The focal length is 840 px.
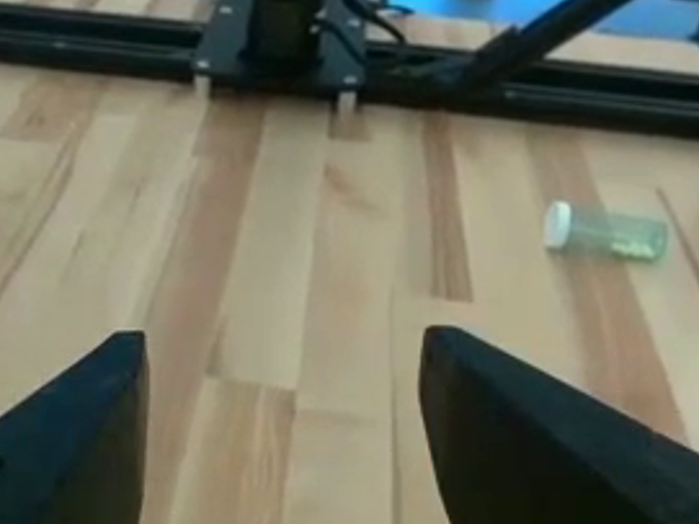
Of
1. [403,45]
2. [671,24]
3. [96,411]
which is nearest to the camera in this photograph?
[96,411]

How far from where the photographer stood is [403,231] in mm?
511

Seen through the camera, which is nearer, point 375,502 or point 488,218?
point 375,502

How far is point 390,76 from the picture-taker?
629 mm

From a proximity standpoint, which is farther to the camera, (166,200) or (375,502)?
(166,200)

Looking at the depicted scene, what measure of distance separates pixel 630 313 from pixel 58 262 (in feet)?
1.016

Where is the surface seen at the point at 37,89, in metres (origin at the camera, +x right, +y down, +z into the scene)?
(-0.232, -0.129, 0.590)

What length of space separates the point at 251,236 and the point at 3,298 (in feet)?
0.476

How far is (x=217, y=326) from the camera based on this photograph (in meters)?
0.421

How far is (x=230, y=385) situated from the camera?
0.390 meters

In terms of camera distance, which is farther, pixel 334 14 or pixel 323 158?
pixel 334 14

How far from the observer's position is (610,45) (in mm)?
780

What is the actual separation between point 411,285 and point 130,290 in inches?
6.03

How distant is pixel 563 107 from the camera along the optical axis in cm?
63.9

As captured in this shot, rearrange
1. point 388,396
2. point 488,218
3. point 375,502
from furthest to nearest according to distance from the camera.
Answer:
point 488,218 → point 388,396 → point 375,502

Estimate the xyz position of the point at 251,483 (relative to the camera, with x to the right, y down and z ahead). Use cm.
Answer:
(-4.2, 9.2, 34.9)

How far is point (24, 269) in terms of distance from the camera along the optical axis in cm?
43.2

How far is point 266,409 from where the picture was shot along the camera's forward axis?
15.06 inches

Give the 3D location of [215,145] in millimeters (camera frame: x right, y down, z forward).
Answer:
(-92, -79, 558)

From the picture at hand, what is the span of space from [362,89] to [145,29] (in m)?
0.184

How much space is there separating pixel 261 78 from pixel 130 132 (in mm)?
110

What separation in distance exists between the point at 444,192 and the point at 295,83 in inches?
5.70

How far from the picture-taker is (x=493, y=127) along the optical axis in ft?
2.061
